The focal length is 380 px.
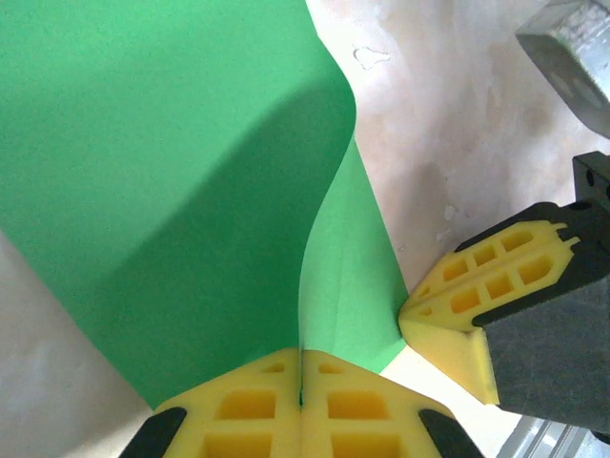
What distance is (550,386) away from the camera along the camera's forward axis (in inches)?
4.47

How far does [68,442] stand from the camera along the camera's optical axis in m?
0.089

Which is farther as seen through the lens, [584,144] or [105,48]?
[584,144]

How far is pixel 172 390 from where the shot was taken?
10.1 cm

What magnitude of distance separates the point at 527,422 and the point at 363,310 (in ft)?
0.544

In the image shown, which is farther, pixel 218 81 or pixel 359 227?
pixel 359 227

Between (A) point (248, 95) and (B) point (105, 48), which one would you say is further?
(A) point (248, 95)

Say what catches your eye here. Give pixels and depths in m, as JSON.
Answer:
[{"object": "sheet", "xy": [172, 191], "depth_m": 0.096}]

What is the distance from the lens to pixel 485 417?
0.194m

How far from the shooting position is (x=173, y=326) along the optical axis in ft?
0.326

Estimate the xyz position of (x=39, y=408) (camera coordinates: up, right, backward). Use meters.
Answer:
(-0.040, -0.059, -0.085)

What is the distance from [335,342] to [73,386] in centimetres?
7.9

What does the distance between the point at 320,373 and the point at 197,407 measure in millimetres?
26

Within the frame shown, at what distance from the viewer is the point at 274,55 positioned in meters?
0.108

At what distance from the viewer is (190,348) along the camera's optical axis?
0.336 feet

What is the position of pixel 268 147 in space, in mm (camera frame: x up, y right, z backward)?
(25, -9, -110)

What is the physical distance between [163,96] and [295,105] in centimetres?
3.9

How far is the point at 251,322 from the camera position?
0.369 ft
